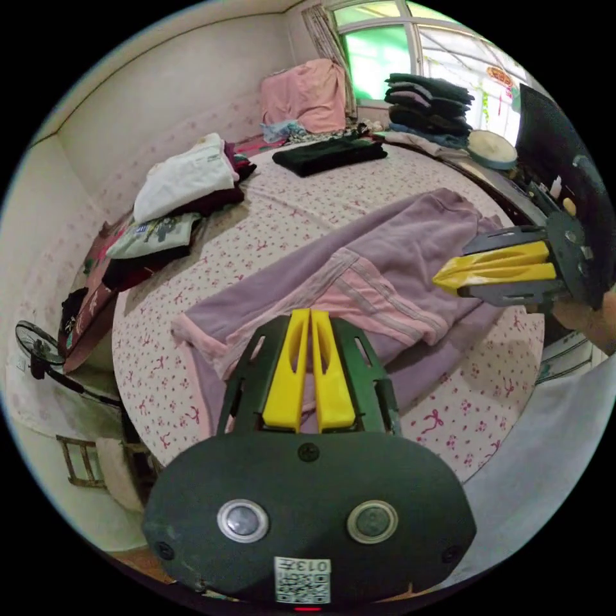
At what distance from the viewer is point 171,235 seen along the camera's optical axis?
31.0 cm

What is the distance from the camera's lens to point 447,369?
171 mm

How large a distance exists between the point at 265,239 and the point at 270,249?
38 millimetres

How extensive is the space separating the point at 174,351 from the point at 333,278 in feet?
0.95

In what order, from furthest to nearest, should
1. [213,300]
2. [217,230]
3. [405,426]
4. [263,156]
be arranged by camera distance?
[263,156] > [217,230] > [213,300] > [405,426]

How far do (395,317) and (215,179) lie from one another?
1.519 ft

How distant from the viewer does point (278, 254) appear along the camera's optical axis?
31.3 centimetres

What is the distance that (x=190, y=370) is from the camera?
0.23m

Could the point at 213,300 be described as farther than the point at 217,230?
No

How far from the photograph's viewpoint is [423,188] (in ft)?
1.20

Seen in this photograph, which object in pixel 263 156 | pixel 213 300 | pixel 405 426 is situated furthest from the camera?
pixel 263 156

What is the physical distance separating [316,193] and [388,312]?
1.241 feet

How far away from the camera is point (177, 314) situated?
292 millimetres

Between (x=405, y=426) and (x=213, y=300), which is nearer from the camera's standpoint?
(x=405, y=426)

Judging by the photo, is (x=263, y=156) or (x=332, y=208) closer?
(x=332, y=208)

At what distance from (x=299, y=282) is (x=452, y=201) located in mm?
373

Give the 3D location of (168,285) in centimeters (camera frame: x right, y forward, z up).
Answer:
(-32.4, 33.7, 5.8)

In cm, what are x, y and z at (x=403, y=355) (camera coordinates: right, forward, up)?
(10.3, 17.8, -4.9)

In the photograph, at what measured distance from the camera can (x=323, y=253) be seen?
0.26m

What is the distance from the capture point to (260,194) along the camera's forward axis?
1.465 ft

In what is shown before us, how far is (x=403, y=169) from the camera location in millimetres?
431

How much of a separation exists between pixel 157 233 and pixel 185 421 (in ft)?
1.29

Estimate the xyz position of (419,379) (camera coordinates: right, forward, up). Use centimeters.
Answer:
(11.8, 16.5, -7.4)
